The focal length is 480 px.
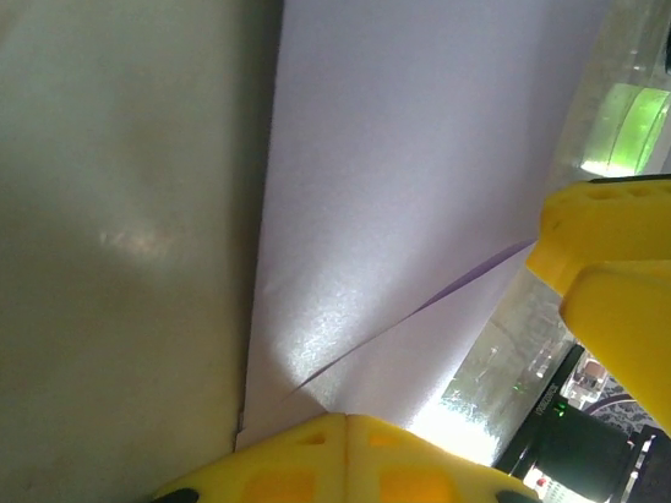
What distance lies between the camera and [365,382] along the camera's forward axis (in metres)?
0.099

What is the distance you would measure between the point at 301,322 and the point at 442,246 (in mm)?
42

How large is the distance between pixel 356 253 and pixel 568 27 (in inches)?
3.22

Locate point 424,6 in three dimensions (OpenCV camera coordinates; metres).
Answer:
(0.012, -0.034, 0.067)

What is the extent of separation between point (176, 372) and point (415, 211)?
50 mm

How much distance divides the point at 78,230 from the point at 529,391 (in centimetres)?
33.8

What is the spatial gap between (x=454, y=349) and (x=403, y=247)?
61mm

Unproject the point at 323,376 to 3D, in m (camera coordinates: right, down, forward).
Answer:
(-0.002, 0.022, 0.085)

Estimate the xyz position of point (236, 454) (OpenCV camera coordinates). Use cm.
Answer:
(-1.5, 3.1, 7.4)

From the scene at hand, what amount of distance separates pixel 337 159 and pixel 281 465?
45 millimetres

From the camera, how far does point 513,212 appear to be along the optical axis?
0.131 metres

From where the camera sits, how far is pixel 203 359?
61 mm

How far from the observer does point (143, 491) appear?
0.200 feet

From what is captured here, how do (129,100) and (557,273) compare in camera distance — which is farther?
(557,273)

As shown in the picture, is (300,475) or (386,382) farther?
(386,382)

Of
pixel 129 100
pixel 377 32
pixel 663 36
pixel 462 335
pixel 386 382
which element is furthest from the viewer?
pixel 663 36

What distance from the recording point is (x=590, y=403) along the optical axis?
0.553 m

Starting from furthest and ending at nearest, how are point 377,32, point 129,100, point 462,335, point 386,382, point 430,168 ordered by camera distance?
point 462,335, point 386,382, point 430,168, point 377,32, point 129,100

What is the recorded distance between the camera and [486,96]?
92 millimetres

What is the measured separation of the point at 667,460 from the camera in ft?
1.099

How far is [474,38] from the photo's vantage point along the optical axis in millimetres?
81

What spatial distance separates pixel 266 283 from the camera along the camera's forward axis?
0.208 feet

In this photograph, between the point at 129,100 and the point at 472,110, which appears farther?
the point at 472,110
